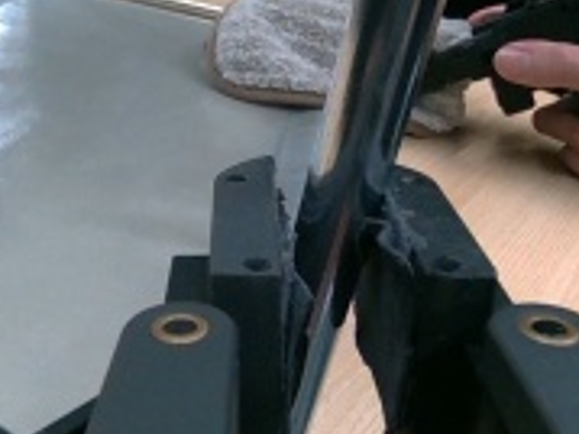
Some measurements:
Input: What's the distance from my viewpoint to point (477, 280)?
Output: The camera's distance to point (477, 280) comes out to 7.7 cm.
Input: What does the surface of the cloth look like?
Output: It has a fuzzy, speckled texture with a plain brownish border along its edge.
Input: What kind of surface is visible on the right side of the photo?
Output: A light wood-grain surface
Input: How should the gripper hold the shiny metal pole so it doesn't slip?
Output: Close both jaws firmly and evenly around the pole, since its surface is smooth.
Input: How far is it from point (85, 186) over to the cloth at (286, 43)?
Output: The Euclidean distance from point (85, 186) to the cloth at (286, 43) measures 18.4 cm.
